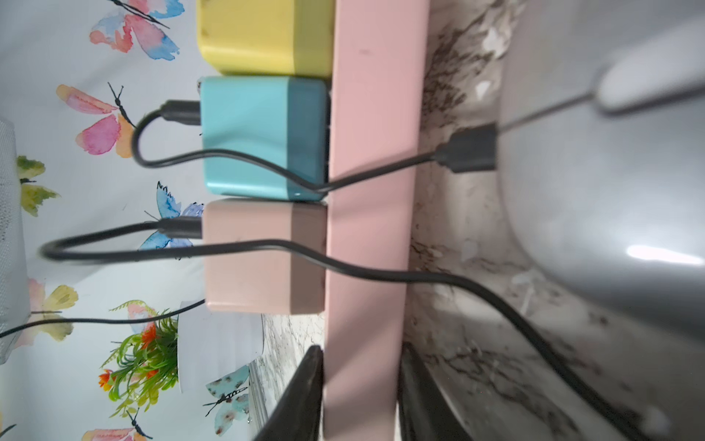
Input: How far are the pink power strip located at (373, 191) and pixel (469, 26) from each other?
a) 5.8 centimetres b) 8.9 centimetres
Output: a)
Input: Camera distance of the pink power strip located at (373, 191)?
a) 7.6 centimetres b) 19.3 centimetres c) 12.1 centimetres
Output: a)
Input: What's the depth to pixel (206, 53)?
a) 1.9 centimetres b) 15.2 centimetres c) 3.8 centimetres d) 7.6 centimetres
Output: d)
Input: Compare pixel (158, 301) with pixel (266, 404): which one is closer to the camera?
a) pixel (158, 301) b) pixel (266, 404)
Output: b)
Input: distance from pixel (266, 404) to pixel (206, 53)?
a) 96.6 centimetres b) 47.1 centimetres c) 22.9 centimetres
Output: b)
Input: farther from camera: pixel (469, 26) than pixel (141, 425)?
a) Yes b) No
Output: b)
